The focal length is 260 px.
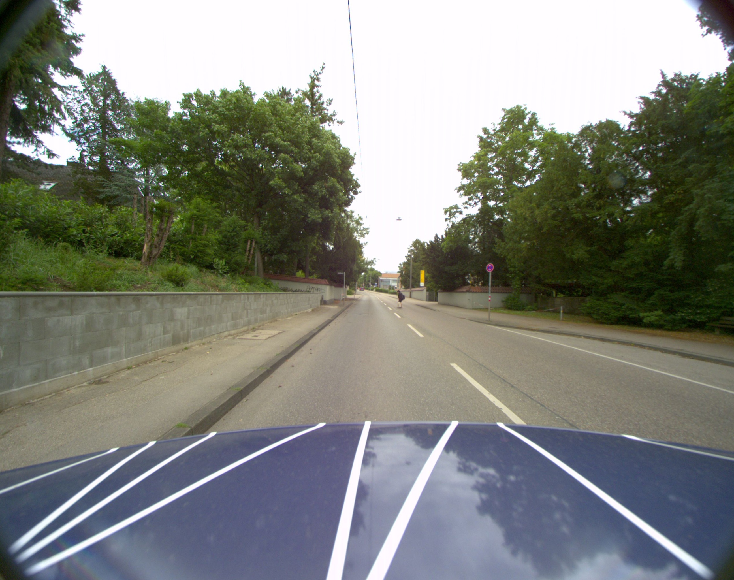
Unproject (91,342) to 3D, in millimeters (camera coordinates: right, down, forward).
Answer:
(-3918, 699, 3639)

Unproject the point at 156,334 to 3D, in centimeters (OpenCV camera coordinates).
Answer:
(-391, 77, 476)

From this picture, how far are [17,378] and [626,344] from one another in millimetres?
13395

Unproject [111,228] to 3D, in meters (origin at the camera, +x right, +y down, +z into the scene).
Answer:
(-7.59, -1.88, 7.62)

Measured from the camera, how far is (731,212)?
303 inches

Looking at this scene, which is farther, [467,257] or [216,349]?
[467,257]

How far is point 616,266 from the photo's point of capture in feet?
38.2

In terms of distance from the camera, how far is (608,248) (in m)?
12.3

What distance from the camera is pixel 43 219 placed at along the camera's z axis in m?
6.05

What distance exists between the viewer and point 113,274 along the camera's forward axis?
19.5ft

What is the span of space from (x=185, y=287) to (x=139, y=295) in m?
1.47

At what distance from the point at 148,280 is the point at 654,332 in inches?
710

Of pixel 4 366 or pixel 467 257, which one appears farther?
pixel 467 257

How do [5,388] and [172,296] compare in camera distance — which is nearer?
[5,388]

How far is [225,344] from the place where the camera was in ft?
22.7

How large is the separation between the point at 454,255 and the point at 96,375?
2375cm

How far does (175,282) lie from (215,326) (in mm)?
1932

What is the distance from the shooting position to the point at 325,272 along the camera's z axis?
2402 centimetres

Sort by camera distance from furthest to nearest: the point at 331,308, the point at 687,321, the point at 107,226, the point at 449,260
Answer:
the point at 449,260, the point at 331,308, the point at 687,321, the point at 107,226

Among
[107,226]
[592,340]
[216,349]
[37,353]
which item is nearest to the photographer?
[37,353]

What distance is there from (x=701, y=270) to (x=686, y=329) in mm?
2452

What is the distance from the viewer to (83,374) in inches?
140

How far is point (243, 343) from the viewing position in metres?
7.11
